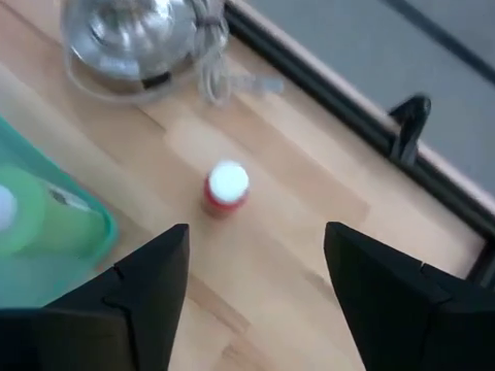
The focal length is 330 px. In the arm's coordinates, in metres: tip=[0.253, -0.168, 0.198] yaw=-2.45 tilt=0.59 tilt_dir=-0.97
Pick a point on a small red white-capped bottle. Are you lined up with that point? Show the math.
Small red white-capped bottle: pixel (227, 190)
Spot straight below the gripper: (231, 252)
Error right in the picture ≈ -0.008 m
Error up in the picture ≈ 0.040 m
Picture right, in the arm's axes = (cos(yaw), sin(yaw)) = (cos(-2.45), sin(-2.45)) = (-0.770, -0.638)
Picture up, in the arm's axes = (-sin(yaw), cos(yaw)) = (0.638, -0.770)
Move = error right × picture right + error up × picture up = -0.008 × (-0.770, -0.638) + 0.040 × (0.638, -0.770) = (0.032, -0.026) m
Target = tip + move = (0.253, -0.168) + (0.032, -0.026) = (0.285, -0.194) m
Distance to move = √(0.032² + (-0.026)²) = 0.041 m
Lined up (within 0.02 m)? 0.041 ≥ 0.02, so no
